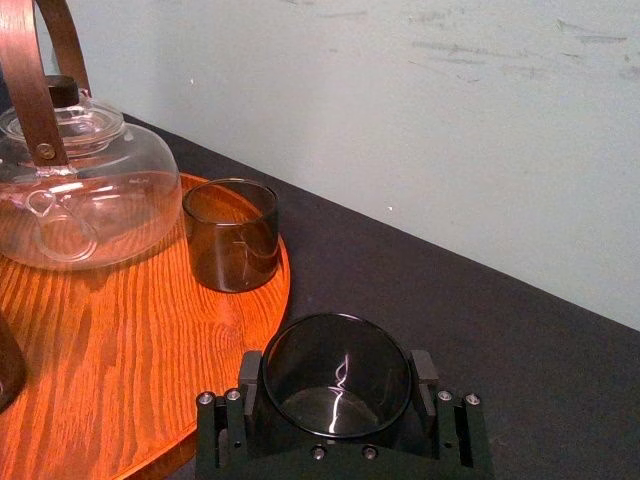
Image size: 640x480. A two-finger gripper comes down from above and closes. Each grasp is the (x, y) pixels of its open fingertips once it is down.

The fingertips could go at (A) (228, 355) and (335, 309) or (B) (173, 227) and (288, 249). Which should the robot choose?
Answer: B

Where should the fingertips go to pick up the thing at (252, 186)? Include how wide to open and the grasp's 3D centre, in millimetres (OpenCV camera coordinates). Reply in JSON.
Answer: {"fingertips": [[167, 248], [292, 249]], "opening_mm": 87, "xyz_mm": [-65, 2, 281]}

